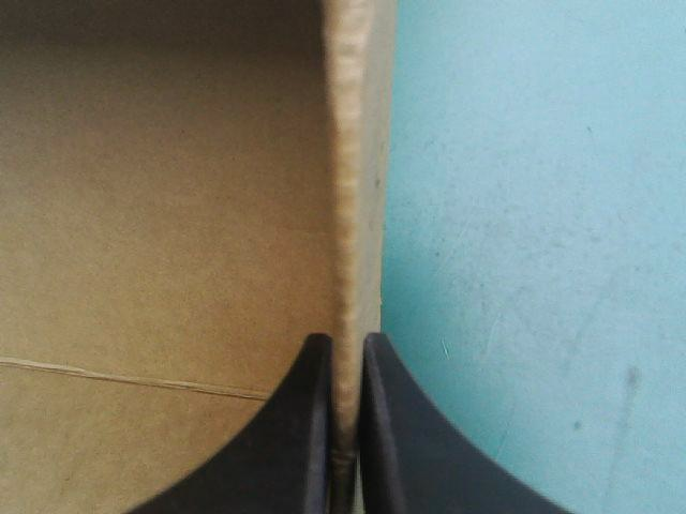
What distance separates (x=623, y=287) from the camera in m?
0.289

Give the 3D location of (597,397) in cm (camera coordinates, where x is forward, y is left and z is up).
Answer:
(27.7, -13.2, -8.6)

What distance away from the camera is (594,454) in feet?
0.885

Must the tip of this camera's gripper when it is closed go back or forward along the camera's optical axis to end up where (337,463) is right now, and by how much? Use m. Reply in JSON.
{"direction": "back", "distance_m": 0.023}

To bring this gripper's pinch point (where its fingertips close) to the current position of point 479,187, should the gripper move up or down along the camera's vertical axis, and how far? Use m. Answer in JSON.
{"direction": "up", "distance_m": 0.059}

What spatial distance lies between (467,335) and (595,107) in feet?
0.517

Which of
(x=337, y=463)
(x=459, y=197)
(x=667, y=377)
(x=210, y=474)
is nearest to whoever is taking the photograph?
(x=210, y=474)

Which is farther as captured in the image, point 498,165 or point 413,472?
point 498,165

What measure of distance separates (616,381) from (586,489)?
56 millimetres

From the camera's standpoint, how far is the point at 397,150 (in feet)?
1.112

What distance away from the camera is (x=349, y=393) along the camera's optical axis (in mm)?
99

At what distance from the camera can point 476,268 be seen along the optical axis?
307 mm

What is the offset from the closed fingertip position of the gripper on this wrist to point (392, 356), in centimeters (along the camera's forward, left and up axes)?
(-1.6, -0.9, 0.7)

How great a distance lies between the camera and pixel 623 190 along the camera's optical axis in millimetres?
303

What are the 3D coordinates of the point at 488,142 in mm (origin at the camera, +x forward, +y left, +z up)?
(328, -91, 55)

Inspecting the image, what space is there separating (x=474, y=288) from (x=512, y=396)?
0.061 metres

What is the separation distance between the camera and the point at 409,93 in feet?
1.145

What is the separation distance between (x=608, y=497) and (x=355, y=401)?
231 mm

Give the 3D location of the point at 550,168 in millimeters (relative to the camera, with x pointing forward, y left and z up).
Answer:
(315, -124, 38)

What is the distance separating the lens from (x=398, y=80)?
354 mm

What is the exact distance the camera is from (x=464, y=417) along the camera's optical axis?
28.7 cm

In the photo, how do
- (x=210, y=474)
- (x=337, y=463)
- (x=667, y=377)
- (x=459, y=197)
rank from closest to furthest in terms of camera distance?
(x=210, y=474)
(x=337, y=463)
(x=667, y=377)
(x=459, y=197)

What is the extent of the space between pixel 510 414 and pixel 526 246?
9.3 centimetres

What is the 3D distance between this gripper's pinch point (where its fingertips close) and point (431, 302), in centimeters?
19.2

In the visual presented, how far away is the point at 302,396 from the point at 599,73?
12.35 inches

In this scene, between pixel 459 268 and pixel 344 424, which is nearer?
pixel 344 424

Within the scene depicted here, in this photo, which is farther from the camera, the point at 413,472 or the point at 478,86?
the point at 478,86
